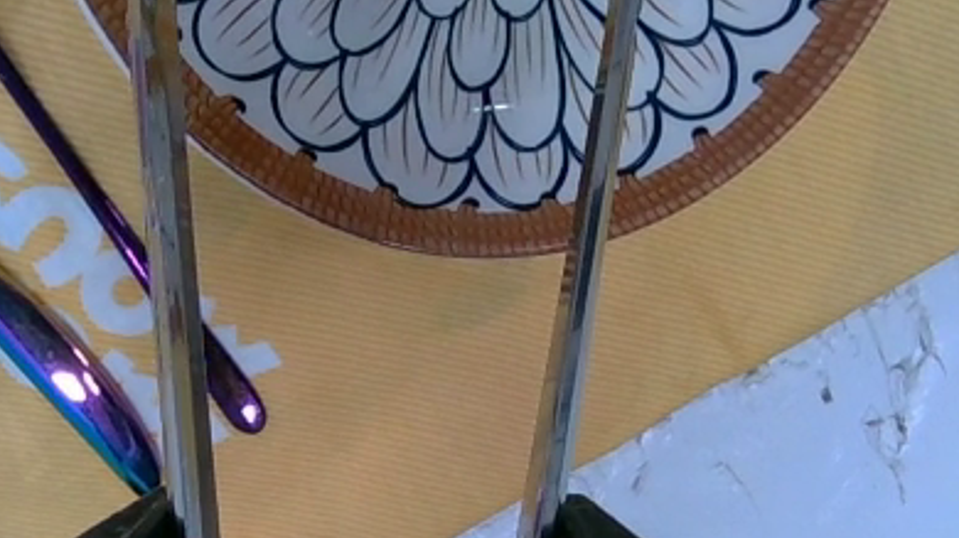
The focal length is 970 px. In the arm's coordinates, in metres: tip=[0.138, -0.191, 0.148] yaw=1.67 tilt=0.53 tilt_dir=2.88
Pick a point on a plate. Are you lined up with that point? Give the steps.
Plate: pixel (394, 87)
Going straight down, the gripper lands at: (294, 281)
Offset right in the image ≈ 0.026 m
Offset up in the image ≈ 0.054 m
Image right, in the arm's axes = (cos(yaw), sin(yaw)) = (cos(1.67), sin(1.67)) = (-0.099, 0.995)
Image up, in the arm's axes = (-sin(yaw), cos(yaw)) = (-0.995, -0.099)
Move = offset right * image right + offset up * image up = 0.026 * (-0.099, 0.995) + 0.054 * (-0.995, -0.099) = (-0.056, 0.021) m
Goal = tip + move = (0.138, -0.191) + (-0.056, 0.021) = (0.082, -0.170) m
Distance to move = sqrt((-0.056)^2 + 0.021^2) = 0.060 m
Lined up (within 0.02 m)? 0.060 >= 0.02, so no
